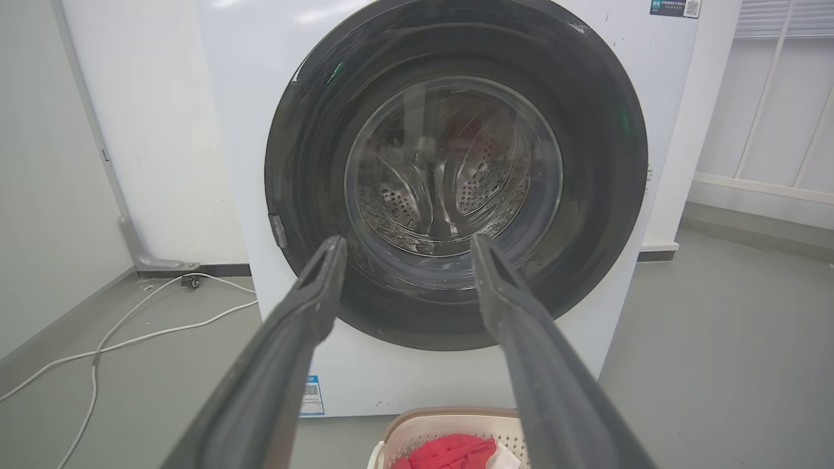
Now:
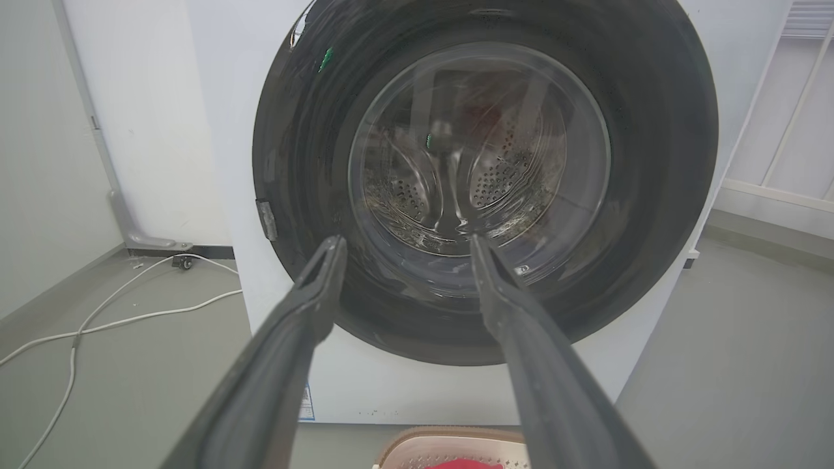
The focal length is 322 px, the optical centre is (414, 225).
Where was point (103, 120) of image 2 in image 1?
[112, 151]
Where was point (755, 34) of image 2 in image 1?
[675, 54]
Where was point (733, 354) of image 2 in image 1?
[711, 336]
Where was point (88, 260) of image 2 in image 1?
[102, 283]
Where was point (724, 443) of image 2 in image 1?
[703, 416]
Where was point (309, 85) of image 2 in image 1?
[310, 119]
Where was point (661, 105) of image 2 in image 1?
[598, 119]
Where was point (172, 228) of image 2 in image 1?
[179, 249]
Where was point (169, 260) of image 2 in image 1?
[178, 280]
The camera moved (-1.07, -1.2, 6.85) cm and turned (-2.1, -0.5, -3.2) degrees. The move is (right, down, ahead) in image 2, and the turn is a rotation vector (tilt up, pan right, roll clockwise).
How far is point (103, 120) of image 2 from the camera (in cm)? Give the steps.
In image 1: (112, 151)
Lens distortion: too large to triangulate
Depth by eye ≈ 89.5 cm
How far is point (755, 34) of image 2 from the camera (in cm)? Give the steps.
In image 1: (675, 54)
Lens distortion: too large to triangulate
Depth by eye ≈ 30.7 cm
